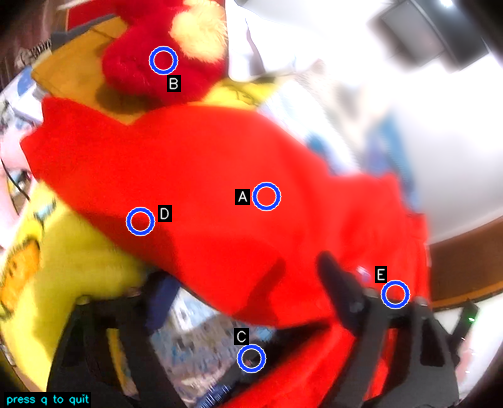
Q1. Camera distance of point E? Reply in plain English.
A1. Estimated at 266 millimetres.

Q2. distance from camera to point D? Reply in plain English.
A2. That's 91 millimetres.

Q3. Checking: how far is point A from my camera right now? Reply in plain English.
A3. 153 millimetres.

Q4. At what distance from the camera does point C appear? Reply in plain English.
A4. Estimated at 146 millimetres.

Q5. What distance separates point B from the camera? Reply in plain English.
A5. It's about 166 millimetres away.

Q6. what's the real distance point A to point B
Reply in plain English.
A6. roughly 203 millimetres

